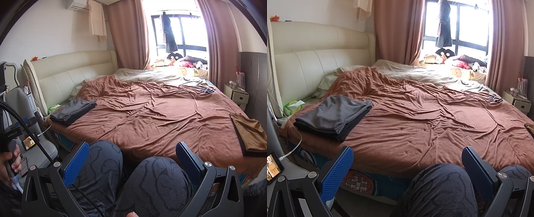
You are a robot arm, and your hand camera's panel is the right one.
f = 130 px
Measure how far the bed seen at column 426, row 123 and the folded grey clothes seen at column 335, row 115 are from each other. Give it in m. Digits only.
0.4
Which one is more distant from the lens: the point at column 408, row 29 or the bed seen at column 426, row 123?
point at column 408, row 29
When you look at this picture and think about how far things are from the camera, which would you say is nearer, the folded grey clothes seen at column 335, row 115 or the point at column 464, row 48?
folded grey clothes seen at column 335, row 115
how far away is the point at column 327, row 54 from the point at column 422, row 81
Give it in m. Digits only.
1.0
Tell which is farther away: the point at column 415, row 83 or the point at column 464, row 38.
point at column 464, row 38
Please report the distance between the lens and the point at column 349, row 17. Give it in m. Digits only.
1.3
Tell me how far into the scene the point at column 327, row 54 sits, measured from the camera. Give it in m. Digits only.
1.0
